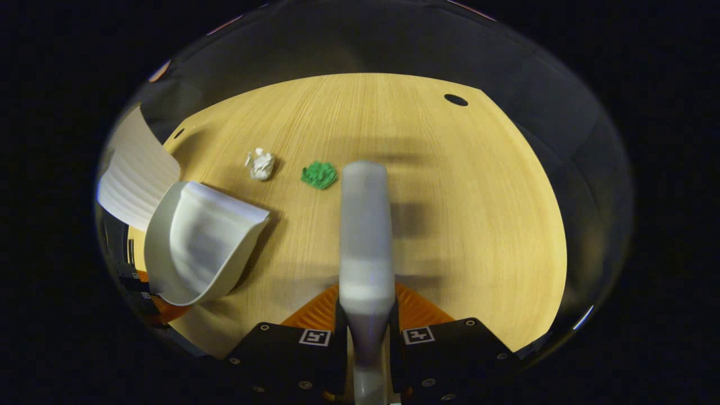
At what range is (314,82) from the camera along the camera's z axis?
35.4 centimetres

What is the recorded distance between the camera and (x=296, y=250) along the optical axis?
185mm

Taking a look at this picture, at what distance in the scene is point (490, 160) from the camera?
0.23 m

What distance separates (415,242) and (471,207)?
0.09 m

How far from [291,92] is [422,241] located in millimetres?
468

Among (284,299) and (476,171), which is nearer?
(284,299)

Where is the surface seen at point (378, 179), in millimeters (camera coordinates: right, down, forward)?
(14, -24, 140)

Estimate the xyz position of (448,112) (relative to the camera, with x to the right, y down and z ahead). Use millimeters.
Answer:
(172, -212, 282)

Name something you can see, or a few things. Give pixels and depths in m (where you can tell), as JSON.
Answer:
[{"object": "dustpan", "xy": [199, 247]}, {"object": "green paper ball", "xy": [319, 174], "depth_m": 0.205}, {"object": "white paper ball", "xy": [261, 164], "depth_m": 0.206}, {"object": "small broom", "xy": [364, 225], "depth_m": 0.122}]

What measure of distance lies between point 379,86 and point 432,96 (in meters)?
0.12

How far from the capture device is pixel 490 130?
259 millimetres

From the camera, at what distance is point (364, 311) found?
97 millimetres

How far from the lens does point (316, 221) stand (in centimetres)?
19.8

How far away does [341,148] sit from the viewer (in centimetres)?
24.5

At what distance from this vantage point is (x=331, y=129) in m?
0.27

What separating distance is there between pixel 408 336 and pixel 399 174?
20.0cm

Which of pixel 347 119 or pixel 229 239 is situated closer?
pixel 229 239

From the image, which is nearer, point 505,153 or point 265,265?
point 265,265
